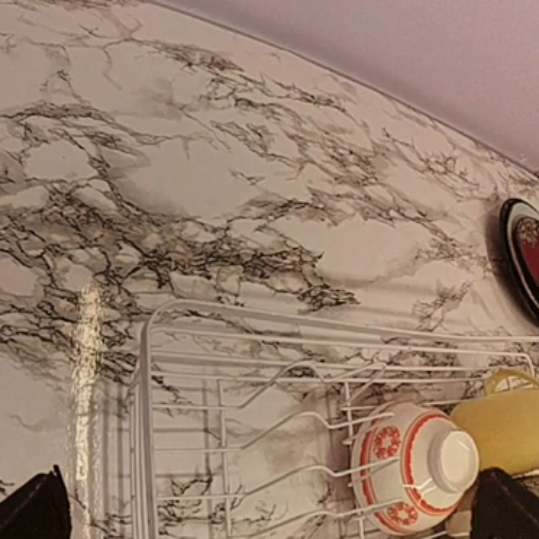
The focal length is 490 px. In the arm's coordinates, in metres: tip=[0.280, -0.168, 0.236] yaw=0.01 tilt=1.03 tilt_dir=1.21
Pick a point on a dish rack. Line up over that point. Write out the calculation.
Dish rack: at (249, 402)
Where the gripper would land: (82, 489)
Offset right in the image ≈ 0.116 m
Offset up in the image ≈ 0.071 m
Image right, in the arm's axes = (cos(yaw), sin(yaw)) = (cos(0.01), sin(0.01)) = (1.000, 0.010)
Image up, in the arm's axes = (-sin(yaw), cos(yaw)) = (-0.010, 1.000)
Move = offset right × image right + offset up × image up = 0.116 × (1.000, 0.010) + 0.071 × (-0.010, 1.000) = (0.115, 0.072) m
Target = tip + move = (0.280, -0.168) + (0.115, 0.072) = (0.395, -0.096) m
Length of the move = √(0.115² + 0.072²) = 0.136 m
Lined up before the move (within 0.02 m)? 0.136 ≥ 0.02, so no
